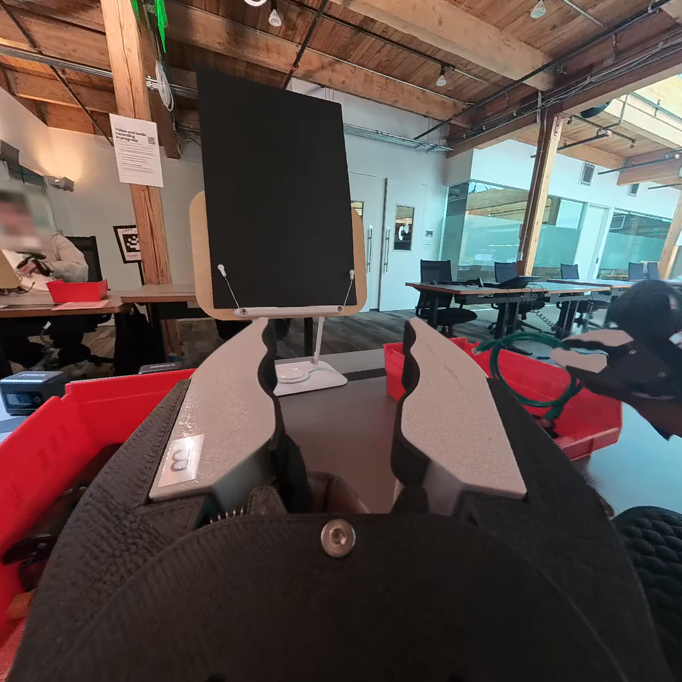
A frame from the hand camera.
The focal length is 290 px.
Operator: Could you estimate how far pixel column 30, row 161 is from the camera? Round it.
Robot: 13 feet.
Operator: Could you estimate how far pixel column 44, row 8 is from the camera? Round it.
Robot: 9 feet.
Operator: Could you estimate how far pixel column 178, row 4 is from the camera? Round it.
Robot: 10 feet.
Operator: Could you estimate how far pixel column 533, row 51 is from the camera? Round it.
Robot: 11 feet.
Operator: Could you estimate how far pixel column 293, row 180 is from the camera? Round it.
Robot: 2 feet.
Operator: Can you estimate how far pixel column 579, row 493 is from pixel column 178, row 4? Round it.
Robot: 16 feet.
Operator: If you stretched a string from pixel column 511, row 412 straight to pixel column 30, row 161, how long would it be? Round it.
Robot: 21 feet.
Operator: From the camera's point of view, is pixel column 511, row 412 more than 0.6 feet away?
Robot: No.
